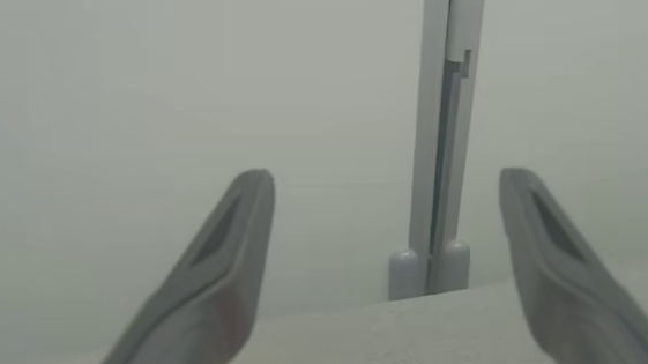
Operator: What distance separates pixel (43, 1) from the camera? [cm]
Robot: approximately 55.3 centimeters
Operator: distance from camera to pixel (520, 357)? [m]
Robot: approximately 0.377 meters
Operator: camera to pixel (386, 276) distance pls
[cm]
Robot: approximately 76.4 centimeters
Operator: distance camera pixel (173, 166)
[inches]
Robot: approximately 25.5 inches
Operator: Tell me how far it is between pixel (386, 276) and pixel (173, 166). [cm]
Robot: approximately 30.3 centimeters
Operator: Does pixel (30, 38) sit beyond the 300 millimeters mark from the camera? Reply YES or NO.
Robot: YES
